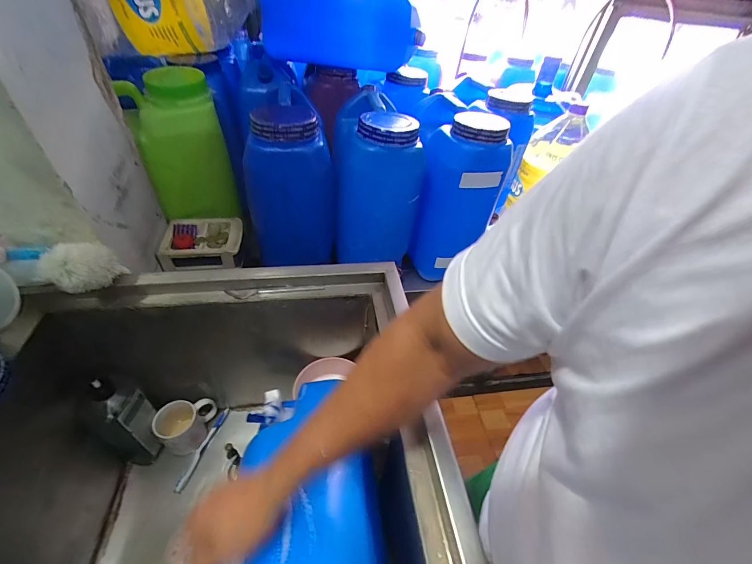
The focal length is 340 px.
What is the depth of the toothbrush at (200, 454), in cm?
74.4
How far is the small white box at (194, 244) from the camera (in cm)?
78.8
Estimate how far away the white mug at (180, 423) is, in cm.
73.4
